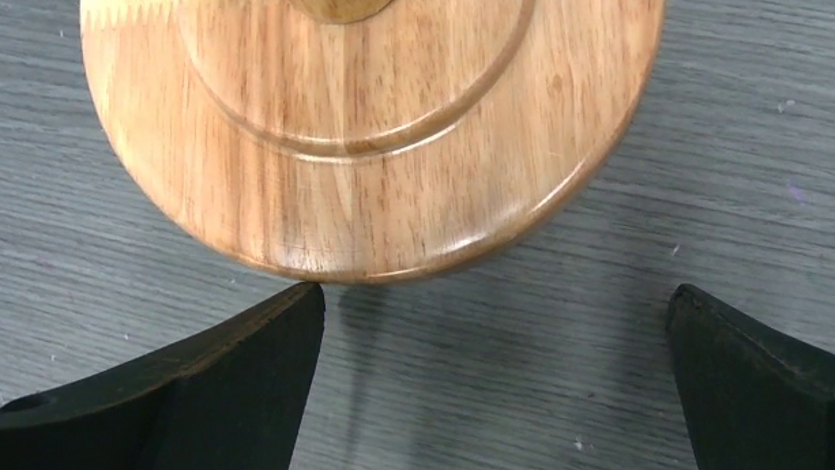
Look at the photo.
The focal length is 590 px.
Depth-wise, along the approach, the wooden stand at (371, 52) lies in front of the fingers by 30mm.
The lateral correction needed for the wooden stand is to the left.
